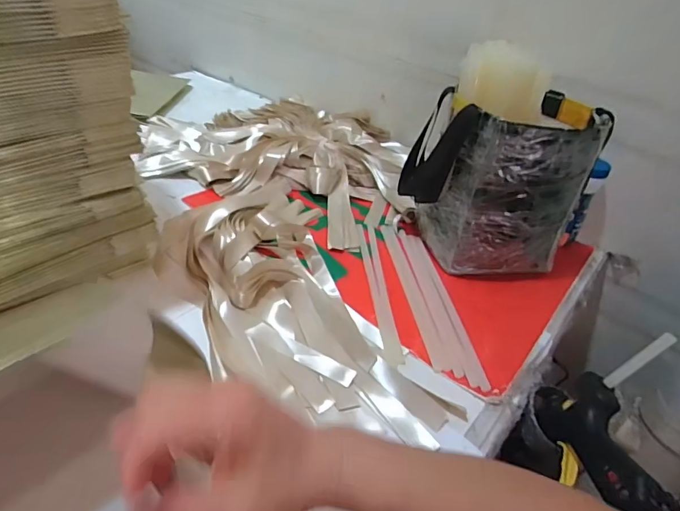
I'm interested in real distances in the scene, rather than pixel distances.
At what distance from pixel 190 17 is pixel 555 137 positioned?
1196 millimetres

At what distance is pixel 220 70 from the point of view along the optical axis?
1.294 meters

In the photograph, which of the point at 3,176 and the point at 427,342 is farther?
the point at 427,342

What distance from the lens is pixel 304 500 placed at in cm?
21.9

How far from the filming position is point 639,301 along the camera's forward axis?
81.0 centimetres

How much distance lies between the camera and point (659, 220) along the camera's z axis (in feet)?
2.487

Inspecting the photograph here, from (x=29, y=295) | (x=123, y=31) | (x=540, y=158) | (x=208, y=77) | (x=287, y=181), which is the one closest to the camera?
(x=123, y=31)

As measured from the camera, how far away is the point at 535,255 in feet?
2.281

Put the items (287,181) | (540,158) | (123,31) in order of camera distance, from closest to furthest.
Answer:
1. (123,31)
2. (540,158)
3. (287,181)

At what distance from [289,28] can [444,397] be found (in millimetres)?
1015

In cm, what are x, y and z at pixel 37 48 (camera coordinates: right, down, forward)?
(-27.7, -19.0, 38.3)

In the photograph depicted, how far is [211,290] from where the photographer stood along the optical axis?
0.573 m

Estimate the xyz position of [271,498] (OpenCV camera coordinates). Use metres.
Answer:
(-0.032, 0.112, 0.209)

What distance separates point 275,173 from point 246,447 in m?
0.665

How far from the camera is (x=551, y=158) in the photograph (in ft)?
1.913

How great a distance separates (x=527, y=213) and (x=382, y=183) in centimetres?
28.6

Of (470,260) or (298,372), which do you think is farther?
(470,260)

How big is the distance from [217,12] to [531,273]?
3.658ft

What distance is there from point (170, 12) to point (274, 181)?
37.14 inches

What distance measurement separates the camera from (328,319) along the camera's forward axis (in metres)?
0.580

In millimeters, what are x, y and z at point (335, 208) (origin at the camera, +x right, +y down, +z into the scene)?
(-9, -84, 793)

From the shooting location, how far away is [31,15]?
1.185ft

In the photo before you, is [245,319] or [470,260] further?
[470,260]
